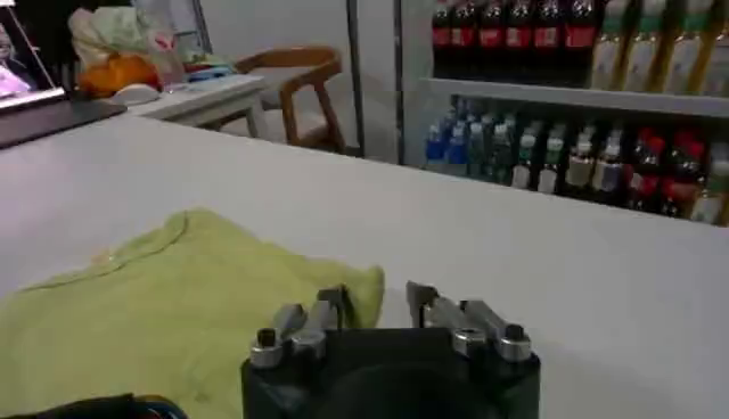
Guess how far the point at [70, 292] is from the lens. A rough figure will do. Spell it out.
Thirty-one centimetres.
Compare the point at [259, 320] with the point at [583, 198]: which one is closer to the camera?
The point at [259, 320].
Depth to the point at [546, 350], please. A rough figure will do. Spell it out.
Twenty-three centimetres.
